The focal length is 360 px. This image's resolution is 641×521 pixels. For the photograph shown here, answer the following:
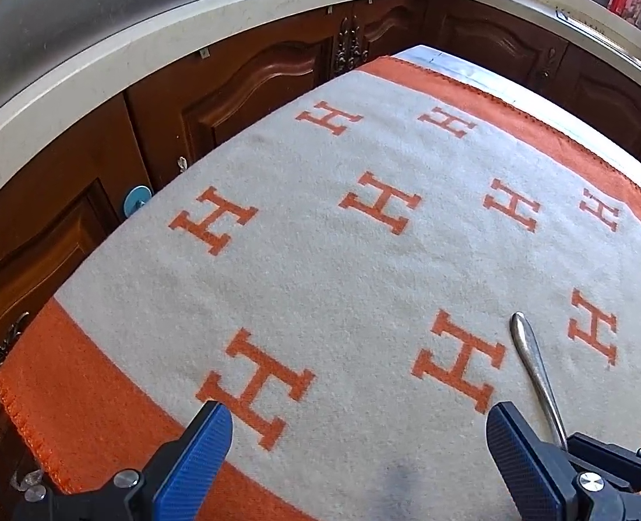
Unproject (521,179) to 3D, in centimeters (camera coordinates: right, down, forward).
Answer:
(17.4, -7.7, 27.7)

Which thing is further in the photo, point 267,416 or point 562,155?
point 562,155

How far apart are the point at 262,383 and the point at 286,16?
39.4 centimetres

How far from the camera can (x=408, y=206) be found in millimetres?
242

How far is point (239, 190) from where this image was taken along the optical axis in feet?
0.798

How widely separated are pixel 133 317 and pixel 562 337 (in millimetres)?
259

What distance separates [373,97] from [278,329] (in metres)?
0.267

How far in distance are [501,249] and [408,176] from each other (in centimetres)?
8.8

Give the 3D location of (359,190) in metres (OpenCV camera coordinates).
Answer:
(0.027, -0.050, 0.248)

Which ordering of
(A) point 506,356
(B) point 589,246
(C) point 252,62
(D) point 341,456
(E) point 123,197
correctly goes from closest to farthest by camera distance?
(D) point 341,456 → (A) point 506,356 → (B) point 589,246 → (E) point 123,197 → (C) point 252,62

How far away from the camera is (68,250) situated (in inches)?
10.76

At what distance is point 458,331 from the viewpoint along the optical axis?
0.608 feet

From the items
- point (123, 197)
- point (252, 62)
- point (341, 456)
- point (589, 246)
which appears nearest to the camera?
point (341, 456)

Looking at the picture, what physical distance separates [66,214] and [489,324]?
1.107 ft

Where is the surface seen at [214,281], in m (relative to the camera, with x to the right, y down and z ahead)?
(-0.060, 0.011, 0.198)

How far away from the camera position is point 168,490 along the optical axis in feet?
0.219

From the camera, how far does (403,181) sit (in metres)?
0.257

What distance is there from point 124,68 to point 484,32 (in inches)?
32.94

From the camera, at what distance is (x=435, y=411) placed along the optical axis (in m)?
0.158

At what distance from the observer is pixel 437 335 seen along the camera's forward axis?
183 mm

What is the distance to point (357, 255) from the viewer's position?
0.213 metres

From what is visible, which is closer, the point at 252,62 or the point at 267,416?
the point at 267,416

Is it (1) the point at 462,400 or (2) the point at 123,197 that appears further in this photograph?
(2) the point at 123,197
